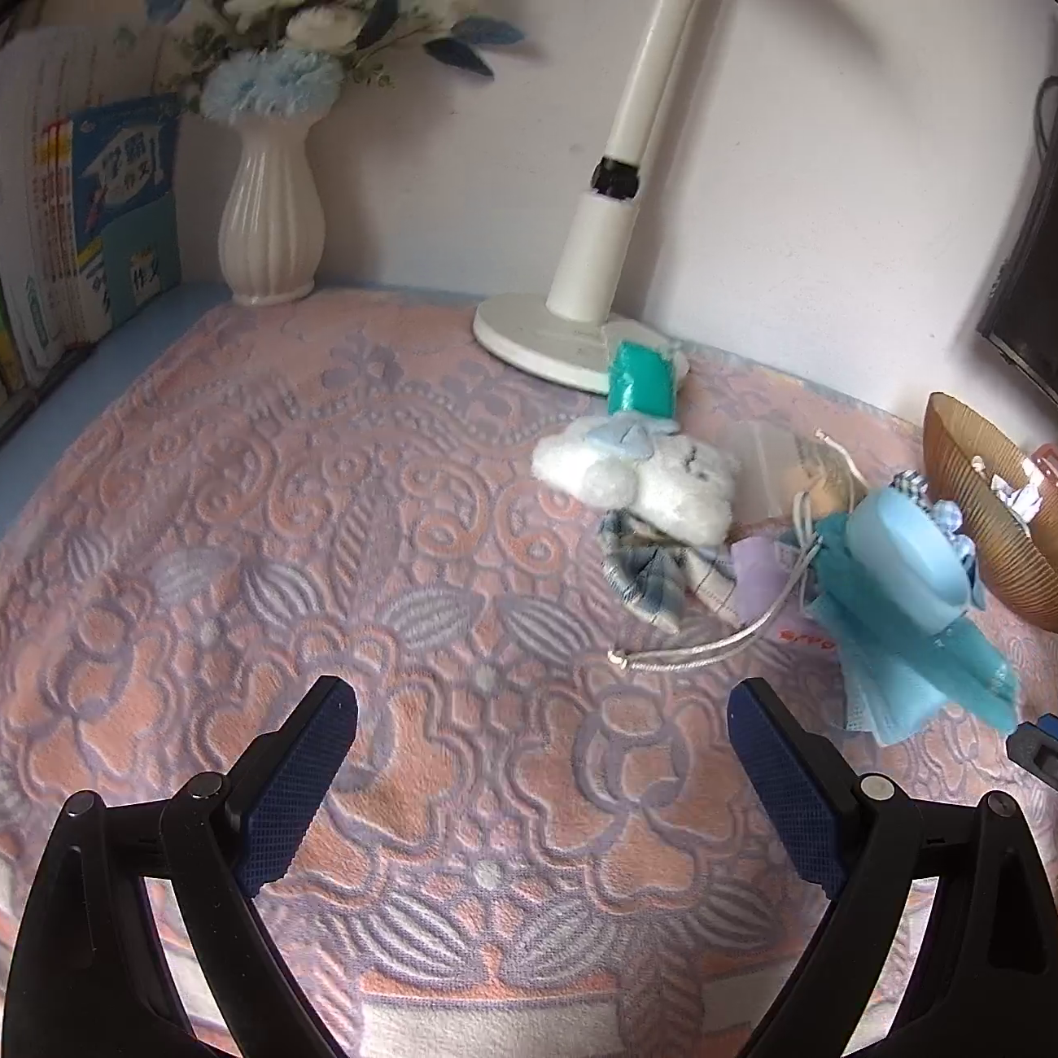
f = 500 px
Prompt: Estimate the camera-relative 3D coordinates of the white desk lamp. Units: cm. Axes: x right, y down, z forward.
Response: 1.4, -13.5, 31.2

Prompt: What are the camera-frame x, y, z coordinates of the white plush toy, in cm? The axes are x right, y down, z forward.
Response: 3.6, -3.4, 20.3

